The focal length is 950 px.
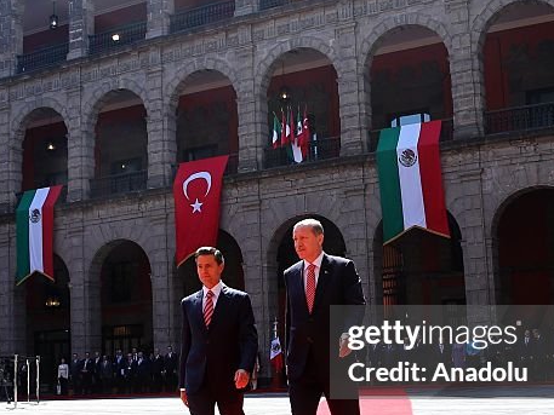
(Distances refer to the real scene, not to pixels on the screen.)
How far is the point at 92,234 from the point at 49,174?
6.58 m

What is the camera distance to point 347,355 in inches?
230

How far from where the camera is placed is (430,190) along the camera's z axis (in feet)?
80.3

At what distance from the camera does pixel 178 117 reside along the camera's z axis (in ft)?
109

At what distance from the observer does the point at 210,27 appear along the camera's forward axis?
28.7 metres

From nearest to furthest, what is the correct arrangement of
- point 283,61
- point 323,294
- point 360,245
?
point 323,294 → point 360,245 → point 283,61

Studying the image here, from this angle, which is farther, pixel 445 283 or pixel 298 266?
pixel 445 283

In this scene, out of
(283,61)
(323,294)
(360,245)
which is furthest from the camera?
(283,61)

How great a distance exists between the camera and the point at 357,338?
6.13 meters

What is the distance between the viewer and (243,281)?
1195 inches

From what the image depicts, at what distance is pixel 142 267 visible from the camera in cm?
3345

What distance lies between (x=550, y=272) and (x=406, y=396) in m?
11.1

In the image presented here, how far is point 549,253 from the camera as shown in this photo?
2789cm

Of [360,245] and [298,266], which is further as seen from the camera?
[360,245]

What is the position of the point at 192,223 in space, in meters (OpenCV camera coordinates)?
(-2.47, 0.46, 27.42)

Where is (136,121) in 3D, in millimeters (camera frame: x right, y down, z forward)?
(-5034, -3076, 33669)

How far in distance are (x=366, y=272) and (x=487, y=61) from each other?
26.5 feet

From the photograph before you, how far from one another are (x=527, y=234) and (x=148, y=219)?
11.2m

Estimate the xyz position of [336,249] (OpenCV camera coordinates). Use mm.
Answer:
(1842, 1333, 30038)

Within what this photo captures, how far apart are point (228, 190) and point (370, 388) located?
336 inches

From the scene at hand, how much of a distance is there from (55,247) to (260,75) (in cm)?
877

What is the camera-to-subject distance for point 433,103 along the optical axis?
29.2 metres

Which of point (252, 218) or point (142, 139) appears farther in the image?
point (142, 139)
